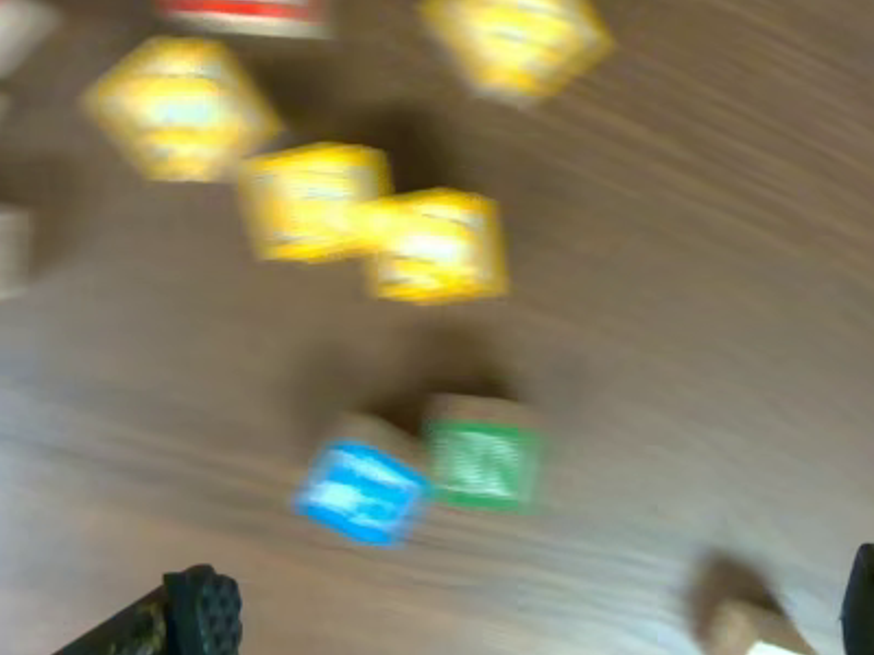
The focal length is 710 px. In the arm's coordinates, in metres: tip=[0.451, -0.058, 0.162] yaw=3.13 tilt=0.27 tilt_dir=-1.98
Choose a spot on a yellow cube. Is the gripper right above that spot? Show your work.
Yellow cube: at (175, 105)
Where the gripper would land: (466, 346)
Gap right in the image ≈ -0.084 m
Gap up in the image ≈ 0.078 m
Image right, in the arm's axes = (cos(yaw), sin(yaw)) = (cos(3.13), sin(3.13)) = (-1.000, 0.012)
Image up, in the arm's axes = (-sin(yaw), cos(yaw)) = (-0.012, -1.000)
Move = gap right * image right + gap up * image up = -0.084 * (-1.000, 0.012) + 0.078 * (-0.012, -1.000) = (0.083, -0.079) m
New position = tip + move = (0.451, -0.058) + (0.083, -0.079) = (0.534, -0.137) m
Distance to move = sqrt(0.083^2 + (-0.079)^2) = 0.115 m
Lined up (within 0.02 m)? 0.115 >= 0.02, so no
